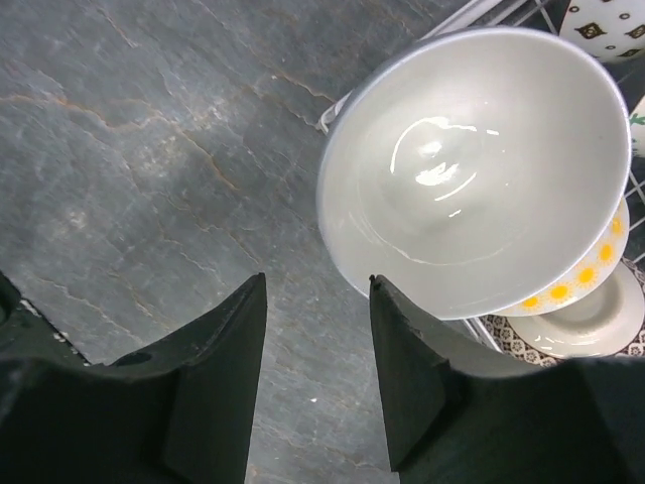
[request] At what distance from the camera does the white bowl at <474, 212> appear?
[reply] 7.2 inches
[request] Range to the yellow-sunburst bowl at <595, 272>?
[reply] 8.2 inches
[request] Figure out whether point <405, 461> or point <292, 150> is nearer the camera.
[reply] point <405, 461>
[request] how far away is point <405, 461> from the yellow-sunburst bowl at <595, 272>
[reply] 7.0 inches
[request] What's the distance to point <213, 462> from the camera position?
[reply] 3.1 inches
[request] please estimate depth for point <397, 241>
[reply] 7.2 inches
